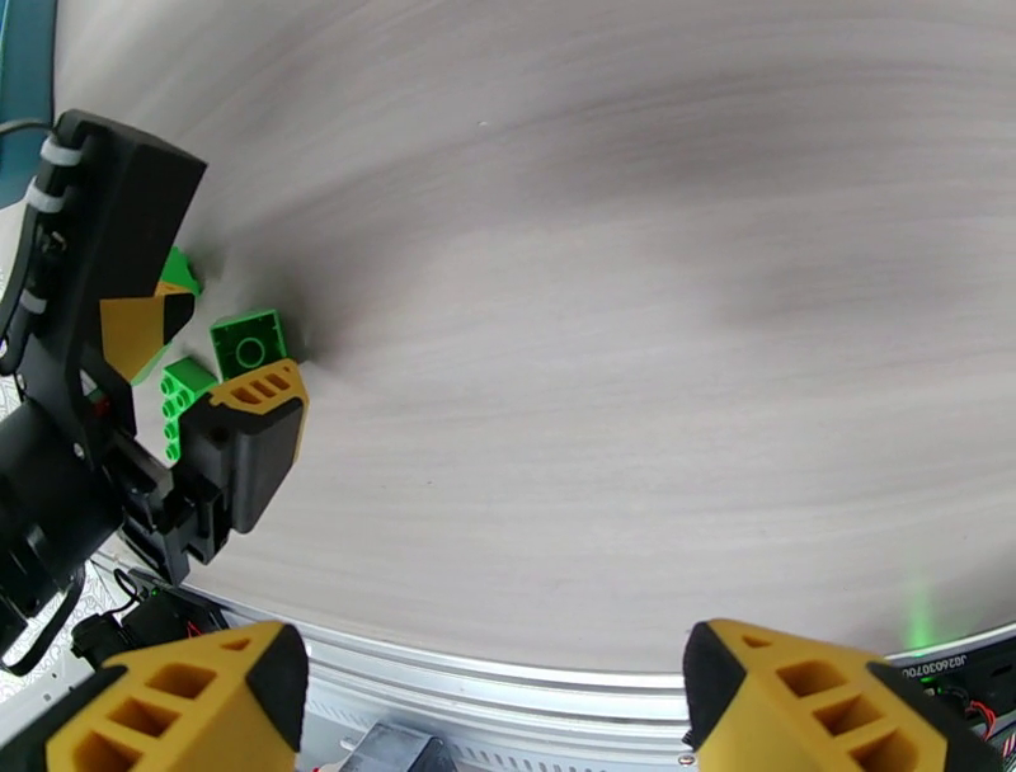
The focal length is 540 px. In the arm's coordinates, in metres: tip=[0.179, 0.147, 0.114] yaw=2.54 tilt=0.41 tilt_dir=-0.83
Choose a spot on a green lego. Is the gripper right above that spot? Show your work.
Green lego: pixel (248, 342)
Spot straight below the gripper: (632, 428)
Error right in the image ≈ -0.160 m
Error up in the image ≈ 0.020 m
Image right, in the arm's axes = (cos(yaw), sin(yaw)) = (cos(2.54), sin(2.54)) = (-0.824, 0.566)
Image up, in the arm's axes = (-sin(yaw), cos(yaw)) = (-0.566, -0.824)
Move = error right × image right + error up × image up = -0.160 × (-0.824, 0.566) + 0.020 × (-0.566, -0.824) = (0.121, -0.107) m
Target = tip + move = (0.179, 0.147) + (0.121, -0.107) = (0.300, 0.040) m
Distance to move = √(0.121² + (-0.107)²) = 0.162 m
Lined up (within 0.02 m)? 0.162 ≥ 0.02, so no
